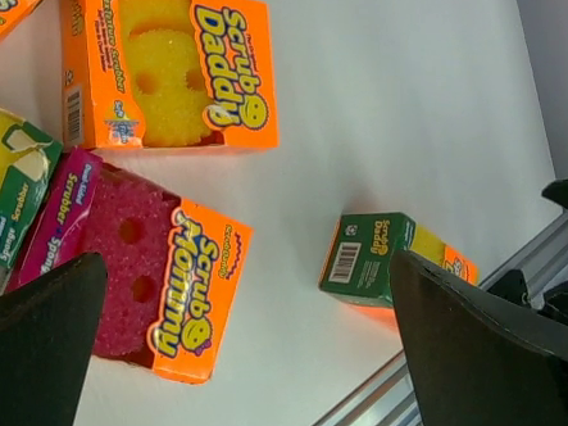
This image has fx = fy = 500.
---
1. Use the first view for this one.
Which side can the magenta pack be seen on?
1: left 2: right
1
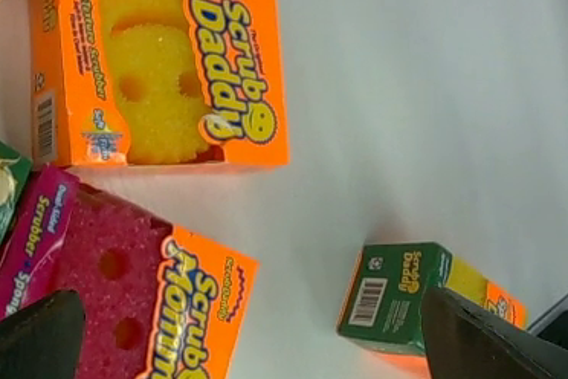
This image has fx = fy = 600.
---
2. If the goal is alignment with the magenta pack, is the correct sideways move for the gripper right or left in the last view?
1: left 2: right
1
